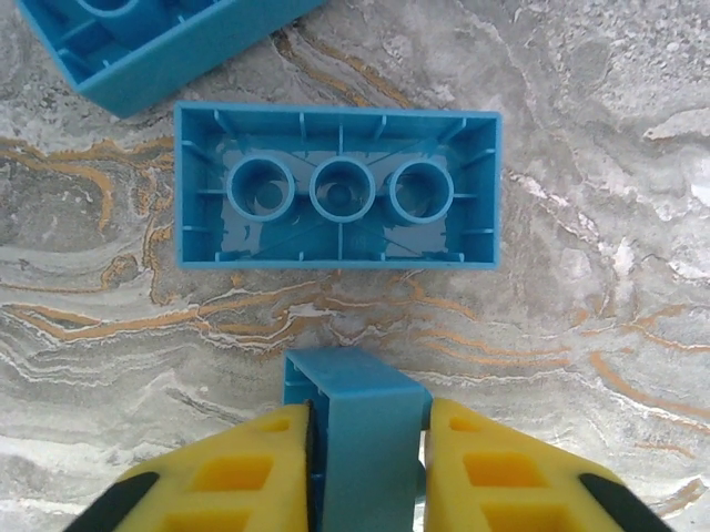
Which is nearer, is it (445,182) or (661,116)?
(445,182)

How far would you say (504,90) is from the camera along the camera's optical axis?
11.0cm

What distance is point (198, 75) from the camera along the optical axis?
98 mm

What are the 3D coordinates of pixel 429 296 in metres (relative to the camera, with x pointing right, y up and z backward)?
(0.018, -0.008, -0.112)

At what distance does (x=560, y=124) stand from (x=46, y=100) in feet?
0.41

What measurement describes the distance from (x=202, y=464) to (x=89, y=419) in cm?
5.6

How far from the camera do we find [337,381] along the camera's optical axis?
83mm

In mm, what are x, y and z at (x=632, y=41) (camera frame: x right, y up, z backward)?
(71, 59, -112)

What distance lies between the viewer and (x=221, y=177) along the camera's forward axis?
0.10m

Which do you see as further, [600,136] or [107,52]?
[600,136]

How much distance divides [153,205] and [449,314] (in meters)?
0.08

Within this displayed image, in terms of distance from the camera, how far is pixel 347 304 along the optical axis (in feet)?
0.36

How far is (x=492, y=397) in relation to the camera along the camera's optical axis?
4.53 inches

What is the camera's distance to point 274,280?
0.11 m

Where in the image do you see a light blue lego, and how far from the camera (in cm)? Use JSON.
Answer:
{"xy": [362, 427], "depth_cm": 7.7}

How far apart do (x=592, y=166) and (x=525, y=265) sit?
3.2 cm

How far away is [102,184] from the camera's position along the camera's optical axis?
103 mm
